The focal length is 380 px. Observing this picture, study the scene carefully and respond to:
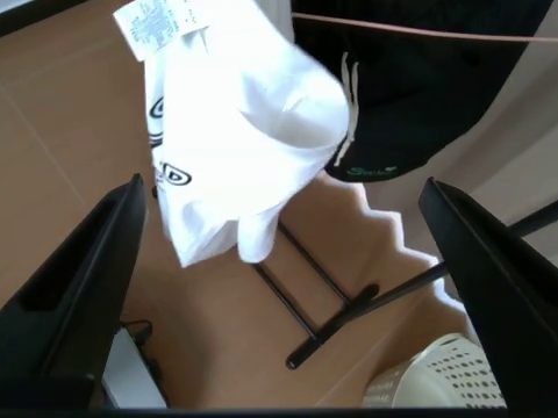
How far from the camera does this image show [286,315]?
1.277 meters

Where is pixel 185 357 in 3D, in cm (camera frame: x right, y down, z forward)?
(-29.7, 46.9, 117.7)

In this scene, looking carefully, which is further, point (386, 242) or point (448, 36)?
point (386, 242)

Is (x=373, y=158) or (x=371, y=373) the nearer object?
(x=373, y=158)

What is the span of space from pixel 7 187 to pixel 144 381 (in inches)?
34.26

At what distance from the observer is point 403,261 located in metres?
1.418

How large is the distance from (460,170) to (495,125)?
16.9 cm

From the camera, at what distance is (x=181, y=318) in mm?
1220

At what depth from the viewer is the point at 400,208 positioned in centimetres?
135.9

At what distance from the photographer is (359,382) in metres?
1.233

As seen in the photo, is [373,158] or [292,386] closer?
[373,158]

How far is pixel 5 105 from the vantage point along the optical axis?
4.508ft

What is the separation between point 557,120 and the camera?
0.798m

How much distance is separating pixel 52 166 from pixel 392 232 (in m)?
1.280

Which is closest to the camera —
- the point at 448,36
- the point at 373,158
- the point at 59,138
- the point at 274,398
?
the point at 448,36

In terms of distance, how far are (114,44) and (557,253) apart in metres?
1.737

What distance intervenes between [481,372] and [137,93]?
1526 mm

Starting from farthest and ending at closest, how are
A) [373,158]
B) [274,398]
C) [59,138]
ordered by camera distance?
[59,138] > [274,398] > [373,158]

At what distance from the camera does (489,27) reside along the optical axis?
1.666 feet

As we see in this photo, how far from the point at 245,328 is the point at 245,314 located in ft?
0.147

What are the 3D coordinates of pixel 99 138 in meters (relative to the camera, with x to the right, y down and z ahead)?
(-0.689, -0.269, 1.407)

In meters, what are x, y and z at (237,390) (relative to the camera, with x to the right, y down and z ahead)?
(-0.130, 0.566, 1.166)

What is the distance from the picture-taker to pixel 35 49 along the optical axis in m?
1.496
